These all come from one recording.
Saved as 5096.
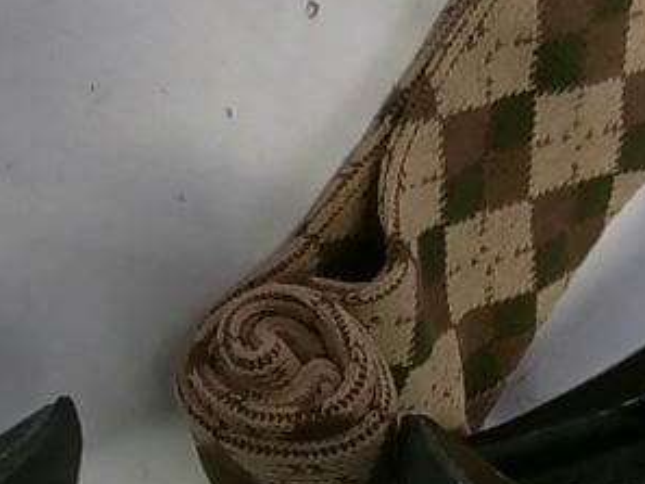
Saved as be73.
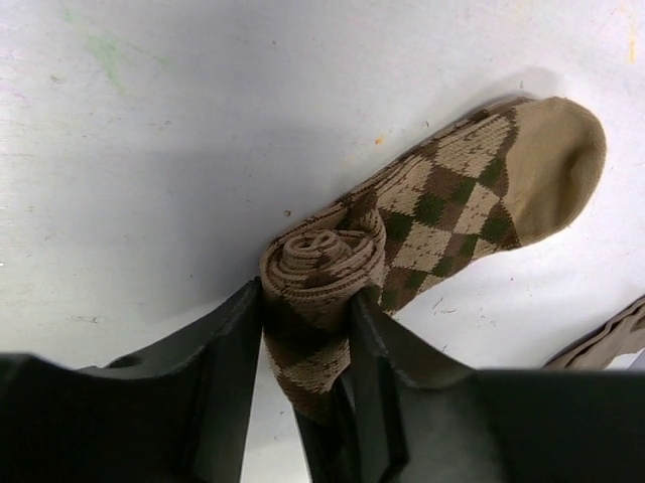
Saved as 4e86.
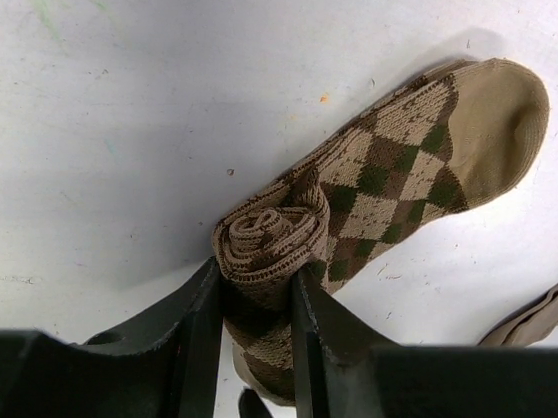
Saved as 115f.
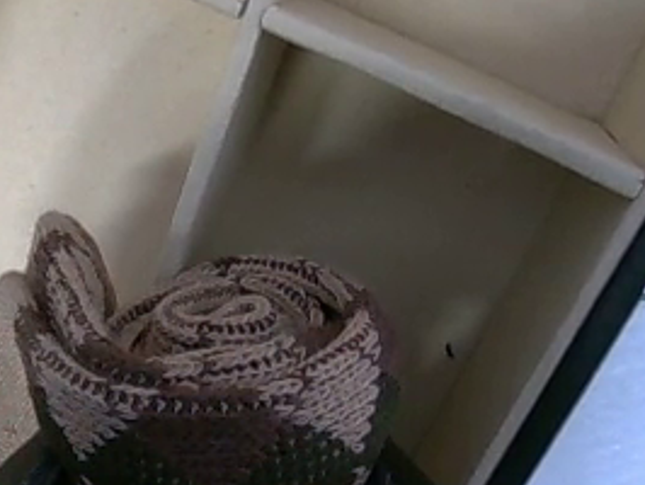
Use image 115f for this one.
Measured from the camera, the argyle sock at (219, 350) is 11.7cm away.
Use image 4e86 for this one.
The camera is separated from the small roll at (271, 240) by 13.4cm.
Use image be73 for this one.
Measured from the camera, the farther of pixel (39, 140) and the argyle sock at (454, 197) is the argyle sock at (454, 197).
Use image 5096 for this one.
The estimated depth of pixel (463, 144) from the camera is 17.3cm.
